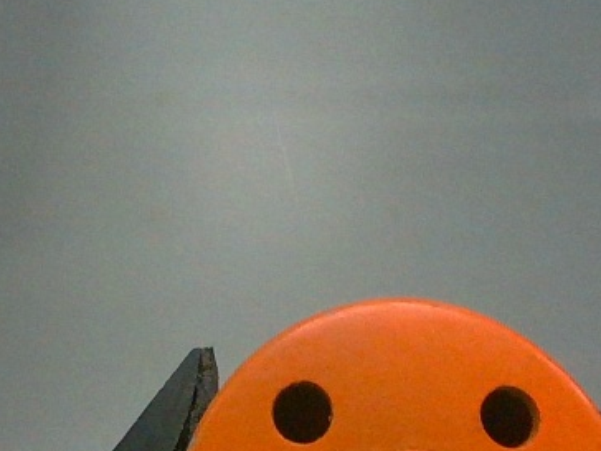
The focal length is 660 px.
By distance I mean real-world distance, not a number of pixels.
The Euclidean distance from the point at (266, 382) to the point at (375, 385) measures 1.1 centimetres.
The point at (501, 341) appears at a camera distance of 6.9 centimetres.
From the lens, the point at (375, 385) is about 6.7 centimetres away.
Seen from the camera, the point at (393, 375) lies at a depth of 6.7 centimetres.
The point at (426, 351) sits 6.8 centimetres from the camera.
The camera is separated from the point at (369, 392) by 6.6 centimetres.
